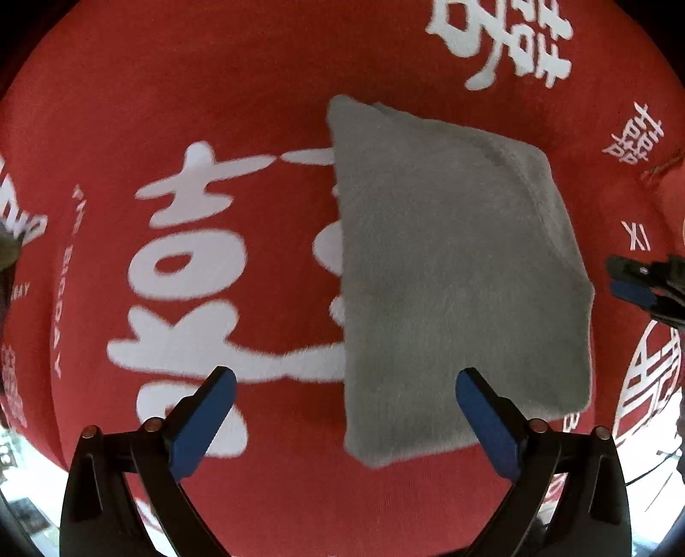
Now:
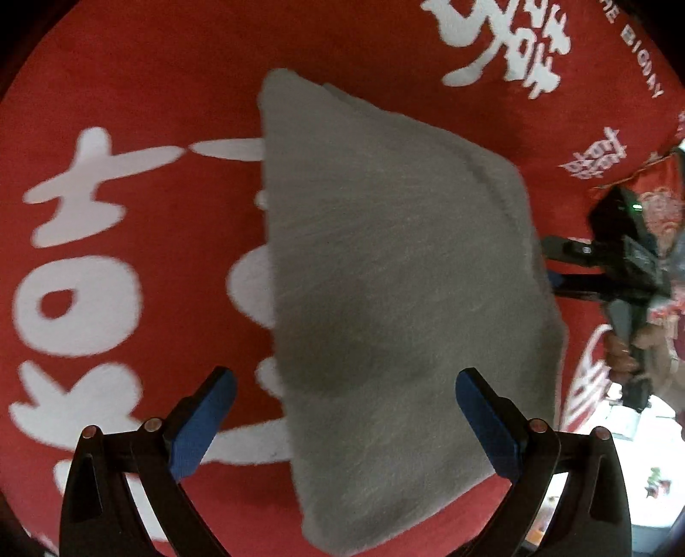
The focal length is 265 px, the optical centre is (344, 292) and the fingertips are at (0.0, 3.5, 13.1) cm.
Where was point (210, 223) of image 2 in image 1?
[299, 207]
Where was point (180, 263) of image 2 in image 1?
[277, 233]
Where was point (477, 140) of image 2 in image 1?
[510, 133]
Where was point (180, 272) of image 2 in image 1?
[277, 239]
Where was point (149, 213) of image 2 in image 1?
[251, 201]
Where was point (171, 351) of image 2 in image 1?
[266, 292]
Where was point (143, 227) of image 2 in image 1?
[247, 210]
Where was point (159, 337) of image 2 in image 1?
[258, 282]
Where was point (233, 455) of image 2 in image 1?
[302, 371]
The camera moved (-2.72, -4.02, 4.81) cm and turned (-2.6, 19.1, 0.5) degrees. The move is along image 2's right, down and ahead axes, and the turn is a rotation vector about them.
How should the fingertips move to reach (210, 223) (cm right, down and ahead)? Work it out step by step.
Match in image 1: (299, 207)
Lens distortion: large, but it has little effect on this depth
Corrected for the turn = (299, 207) rotated by (2.6, -19.1, -0.5) degrees = (196, 183)
Shift in y = 183 - 223 = -40 px
Pixels from centre = 183 - 292 = -109 px
Depth = (focal length * move down - pixels from centre * move ahead) / shift = (265 * (-4.02) - (-109) * 4.81) / (-40) = (-1065.3 - (-524.29)) / (-40) = -541.01 / (-40) = 13.5 cm
Right of the camera ≈ -7.7 cm
Down from the camera ≈ -3.9 cm
From the fingertips = (right, down, depth) - fingertips = (-7.7, -3.9, 13.5) - (0.0, 3.5, 13.1) = (-7.7, -7.4, 0.4) cm
If I closed now, would that point be between the fingertips? no
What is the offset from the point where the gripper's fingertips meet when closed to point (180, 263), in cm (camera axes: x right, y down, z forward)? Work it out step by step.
Match in image 1: (277, 233)
Lens distortion: large, but it has little effect on this depth
Corrected for the turn = (277, 233) rotated by (2.6, -19.1, -0.5) degrees = (168, 211)
Shift in y = 211 - 263 = -52 px
Pixels from centre = 211 - 292 = -81 px
Depth = (focal length * move down - pixels from centre * move ahead) / shift = (265 * (-4.02) - (-81) * 4.81) / (-52) = (-1065.3 - (-389.61)) / (-52) = -675.69 / (-52) = 13.0 cm
Right of the camera ≈ -9.4 cm
Down from the camera ≈ -1.7 cm
From the fingertips = (right, down, depth) - fingertips = (-9.4, -1.7, 13.0) - (0.0, 3.5, 13.1) = (-9.4, -5.2, -0.1) cm
If I closed now, would that point be between the fingertips? no
